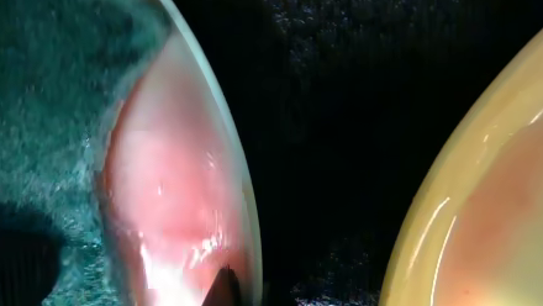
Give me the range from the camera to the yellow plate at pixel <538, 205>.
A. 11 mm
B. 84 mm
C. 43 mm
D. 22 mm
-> B
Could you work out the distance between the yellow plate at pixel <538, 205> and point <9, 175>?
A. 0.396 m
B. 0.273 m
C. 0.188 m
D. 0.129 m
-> D
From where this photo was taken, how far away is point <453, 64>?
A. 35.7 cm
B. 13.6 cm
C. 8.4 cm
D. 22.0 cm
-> C
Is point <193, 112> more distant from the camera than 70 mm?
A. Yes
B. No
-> A
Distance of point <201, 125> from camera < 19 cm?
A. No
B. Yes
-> B
